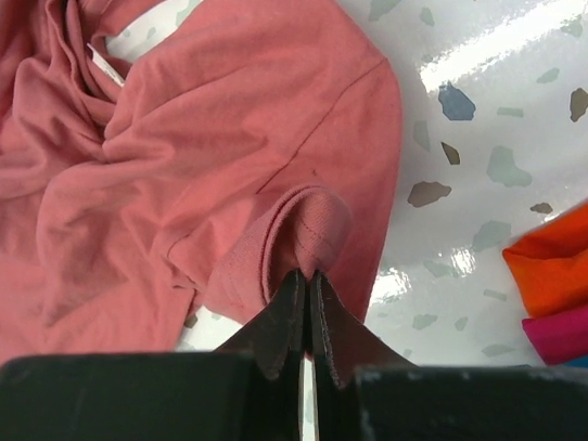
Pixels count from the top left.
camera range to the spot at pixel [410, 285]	8.7 inches
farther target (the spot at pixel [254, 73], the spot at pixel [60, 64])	The spot at pixel [60, 64]
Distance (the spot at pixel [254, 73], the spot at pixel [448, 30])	3.6 inches
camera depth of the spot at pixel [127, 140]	9.4 inches
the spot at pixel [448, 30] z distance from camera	7.3 inches
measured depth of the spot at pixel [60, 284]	11.4 inches
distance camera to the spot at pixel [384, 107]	7.7 inches
